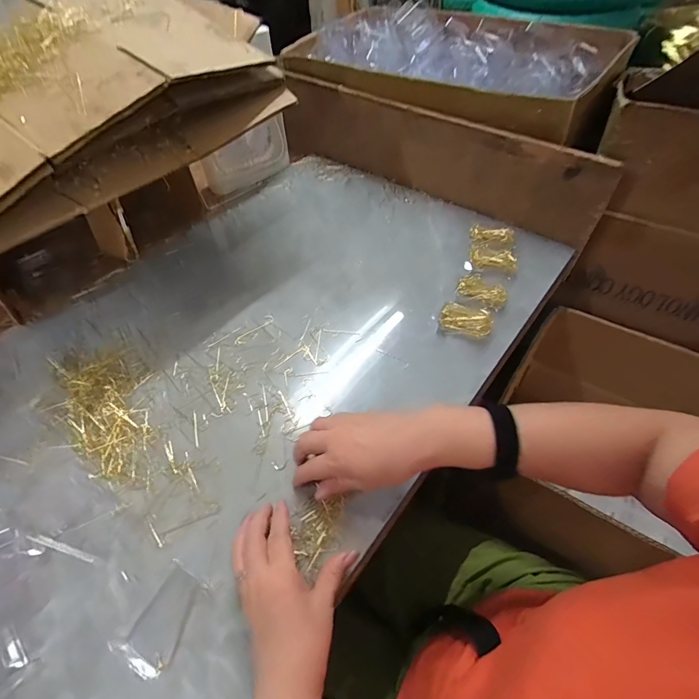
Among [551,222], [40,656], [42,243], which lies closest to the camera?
[40,656]

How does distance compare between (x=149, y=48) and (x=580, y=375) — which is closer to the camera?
(x=149, y=48)

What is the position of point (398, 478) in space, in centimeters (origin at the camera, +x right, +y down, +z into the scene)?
(4.5, 11.9, 36.1)

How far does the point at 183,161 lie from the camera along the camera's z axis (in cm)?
51.0

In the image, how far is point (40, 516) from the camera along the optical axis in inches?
16.28

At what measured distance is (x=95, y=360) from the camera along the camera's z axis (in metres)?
0.534

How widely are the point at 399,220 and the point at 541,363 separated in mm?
397

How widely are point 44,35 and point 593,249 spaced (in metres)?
0.889

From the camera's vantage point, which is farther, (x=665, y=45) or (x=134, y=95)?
(x=665, y=45)

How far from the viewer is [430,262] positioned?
66.2cm

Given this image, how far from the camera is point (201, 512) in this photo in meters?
0.413

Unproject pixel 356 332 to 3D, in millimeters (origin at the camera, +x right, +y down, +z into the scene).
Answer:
(10, -24, 557)

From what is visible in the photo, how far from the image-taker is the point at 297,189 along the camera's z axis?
0.823 m

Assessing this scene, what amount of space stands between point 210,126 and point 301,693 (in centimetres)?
63.3

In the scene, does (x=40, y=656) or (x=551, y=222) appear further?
(x=551, y=222)

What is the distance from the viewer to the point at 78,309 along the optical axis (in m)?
0.610

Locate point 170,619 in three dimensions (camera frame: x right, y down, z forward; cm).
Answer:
(-16.2, 24.5, 35.4)

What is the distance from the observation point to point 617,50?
0.733m

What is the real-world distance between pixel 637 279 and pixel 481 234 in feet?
1.151

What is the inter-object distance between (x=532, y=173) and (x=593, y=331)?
0.955ft

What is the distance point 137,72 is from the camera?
1.497ft

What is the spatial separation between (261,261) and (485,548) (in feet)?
1.849

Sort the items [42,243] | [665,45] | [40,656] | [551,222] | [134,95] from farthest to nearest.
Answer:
[665,45], [551,222], [42,243], [134,95], [40,656]
